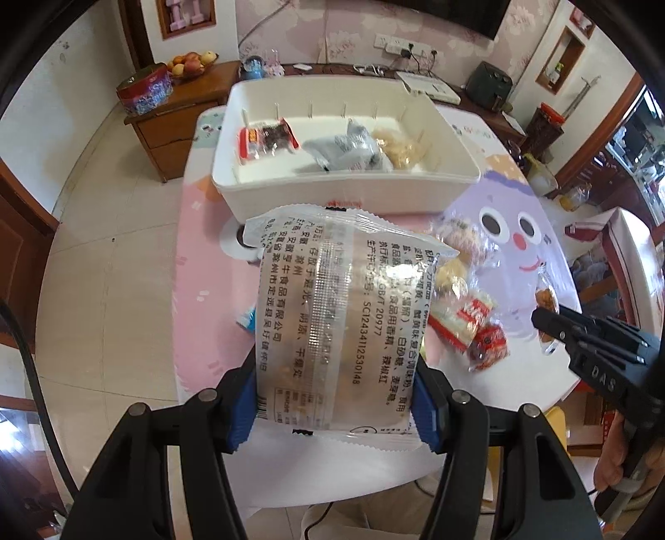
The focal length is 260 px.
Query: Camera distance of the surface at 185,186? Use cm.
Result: 31.9 centimetres
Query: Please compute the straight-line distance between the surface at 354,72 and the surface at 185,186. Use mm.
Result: 1275 millimetres
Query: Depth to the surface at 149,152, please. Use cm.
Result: 88.2 centimetres
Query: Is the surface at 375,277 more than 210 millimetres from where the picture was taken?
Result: no
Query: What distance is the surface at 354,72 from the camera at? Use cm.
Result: 103.8 centimetres
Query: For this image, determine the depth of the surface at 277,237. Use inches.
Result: 3.8 inches
